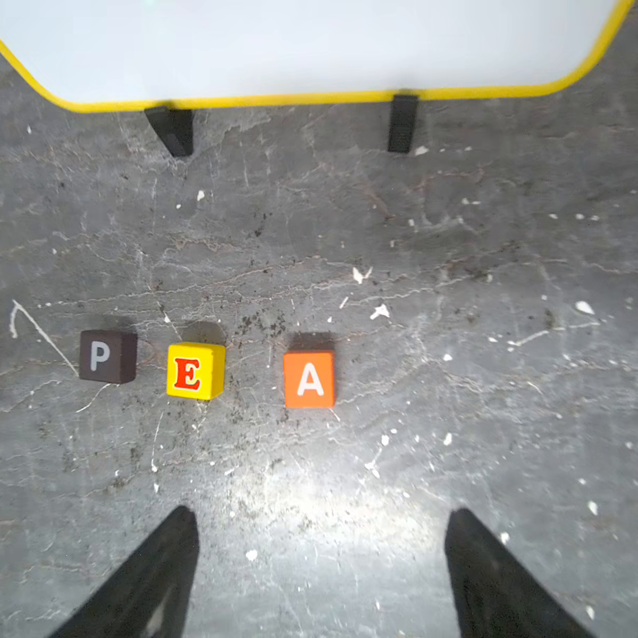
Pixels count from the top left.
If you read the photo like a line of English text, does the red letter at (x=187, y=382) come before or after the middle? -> before
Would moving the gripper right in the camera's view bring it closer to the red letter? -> no
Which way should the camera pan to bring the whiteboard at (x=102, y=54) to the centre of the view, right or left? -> left
